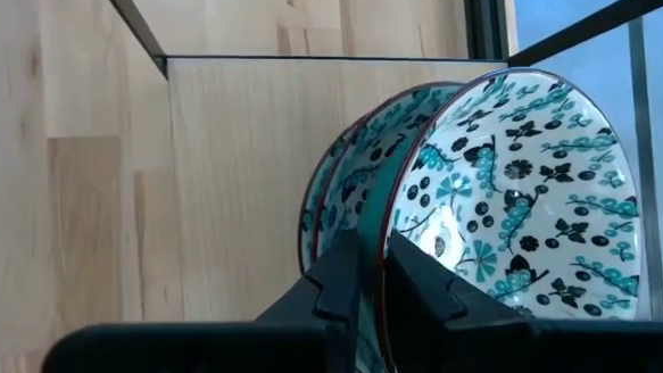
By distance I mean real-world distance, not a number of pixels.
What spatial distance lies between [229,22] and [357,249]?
20.3 cm

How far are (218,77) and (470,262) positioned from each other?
0.151 meters

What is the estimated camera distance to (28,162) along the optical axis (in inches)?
8.18

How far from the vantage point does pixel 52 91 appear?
211 millimetres

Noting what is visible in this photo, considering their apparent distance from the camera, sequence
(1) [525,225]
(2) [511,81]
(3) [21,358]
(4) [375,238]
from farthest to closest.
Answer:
(3) [21,358]
(1) [525,225]
(2) [511,81]
(4) [375,238]

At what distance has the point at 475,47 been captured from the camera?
0.878 ft

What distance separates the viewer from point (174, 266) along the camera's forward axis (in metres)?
0.226

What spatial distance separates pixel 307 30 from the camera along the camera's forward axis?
0.247 metres

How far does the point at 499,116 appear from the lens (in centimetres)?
13.6

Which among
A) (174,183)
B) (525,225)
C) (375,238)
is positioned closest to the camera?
(375,238)

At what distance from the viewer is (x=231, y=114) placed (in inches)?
7.53

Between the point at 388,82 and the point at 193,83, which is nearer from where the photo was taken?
the point at 193,83

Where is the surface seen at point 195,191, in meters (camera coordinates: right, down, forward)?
(-0.069, 0.003, 0.187)

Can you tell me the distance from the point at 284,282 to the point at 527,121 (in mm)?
139

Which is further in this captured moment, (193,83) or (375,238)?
(193,83)

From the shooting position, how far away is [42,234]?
209mm

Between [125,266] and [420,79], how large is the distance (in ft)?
0.681

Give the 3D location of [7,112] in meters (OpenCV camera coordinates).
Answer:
(-0.181, -0.042, 0.205)

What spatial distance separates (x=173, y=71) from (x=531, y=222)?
0.182 m

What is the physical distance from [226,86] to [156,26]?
78mm

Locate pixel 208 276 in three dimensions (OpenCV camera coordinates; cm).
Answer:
(-6.3, 4.6, 18.9)

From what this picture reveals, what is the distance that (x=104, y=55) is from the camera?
0.217 m

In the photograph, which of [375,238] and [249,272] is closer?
[375,238]
